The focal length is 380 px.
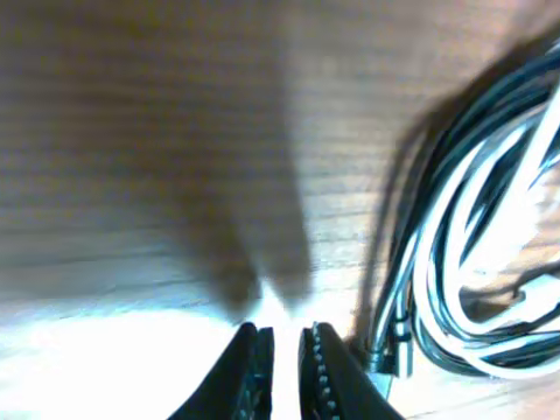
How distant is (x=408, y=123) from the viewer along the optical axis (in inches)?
3.24

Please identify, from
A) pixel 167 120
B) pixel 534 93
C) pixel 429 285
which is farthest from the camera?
pixel 429 285

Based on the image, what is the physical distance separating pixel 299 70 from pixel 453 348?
10.8 cm

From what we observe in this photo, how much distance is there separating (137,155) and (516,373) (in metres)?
0.16

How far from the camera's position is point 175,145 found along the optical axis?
67 millimetres

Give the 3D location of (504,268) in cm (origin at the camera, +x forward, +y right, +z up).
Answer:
(12.8, 7.7, -2.0)

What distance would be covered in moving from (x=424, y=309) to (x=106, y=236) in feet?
0.29

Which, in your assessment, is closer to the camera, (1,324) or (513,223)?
(1,324)

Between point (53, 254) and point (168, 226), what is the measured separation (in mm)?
21

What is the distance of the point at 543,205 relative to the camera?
0.12 meters

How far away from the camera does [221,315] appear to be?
0.09 meters

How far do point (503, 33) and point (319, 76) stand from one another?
43 millimetres

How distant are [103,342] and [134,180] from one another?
42mm

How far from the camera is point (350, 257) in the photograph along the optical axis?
99 mm

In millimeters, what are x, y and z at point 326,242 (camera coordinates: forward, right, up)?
(93, 11, -8)

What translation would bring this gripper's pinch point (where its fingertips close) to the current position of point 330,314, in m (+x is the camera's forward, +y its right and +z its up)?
(0.014, 0.014, 0.004)

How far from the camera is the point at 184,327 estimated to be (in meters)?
0.09

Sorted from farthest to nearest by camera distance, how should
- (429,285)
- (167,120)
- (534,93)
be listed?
1. (429,285)
2. (534,93)
3. (167,120)

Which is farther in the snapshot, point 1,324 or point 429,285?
point 429,285

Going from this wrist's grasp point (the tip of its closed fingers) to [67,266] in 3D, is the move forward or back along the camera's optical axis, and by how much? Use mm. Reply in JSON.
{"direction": "back", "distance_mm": 23}

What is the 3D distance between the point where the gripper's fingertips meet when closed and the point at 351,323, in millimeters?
29

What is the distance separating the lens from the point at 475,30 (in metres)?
0.08

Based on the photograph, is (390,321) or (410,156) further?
(390,321)

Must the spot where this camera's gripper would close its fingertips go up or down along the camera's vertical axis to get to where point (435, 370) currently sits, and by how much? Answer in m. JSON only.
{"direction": "down", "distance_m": 0.031}

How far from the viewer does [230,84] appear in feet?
0.21

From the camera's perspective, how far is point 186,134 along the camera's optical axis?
67 millimetres

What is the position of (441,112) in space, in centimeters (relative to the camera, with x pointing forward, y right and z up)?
(8.4, 3.6, 2.2)
